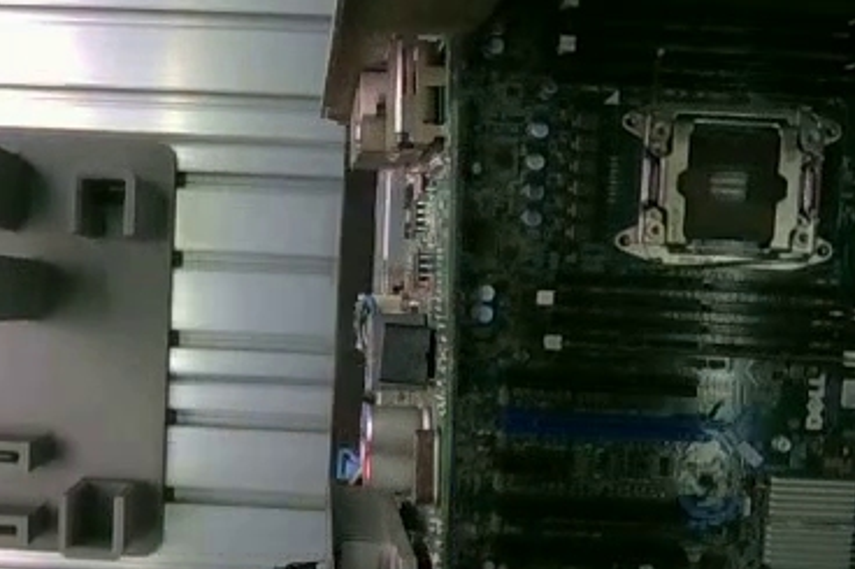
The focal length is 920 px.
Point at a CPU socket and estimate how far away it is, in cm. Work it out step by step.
Position in the image: (730, 177)
Opposite edges: (641, 185), (817, 190)
Span in pixels = sqrt((817 - 641)^2 + (190 - 185)^2) = 176 px
Real span: about 8.2 cm
Depth = focal length * real span / span in pixels = 920 * 8.2 / 176 = 42.9 cm
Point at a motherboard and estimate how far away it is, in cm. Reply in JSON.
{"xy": [721, 224], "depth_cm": 42.4}
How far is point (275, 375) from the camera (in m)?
0.46
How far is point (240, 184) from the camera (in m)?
0.45
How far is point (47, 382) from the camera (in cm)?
45.5
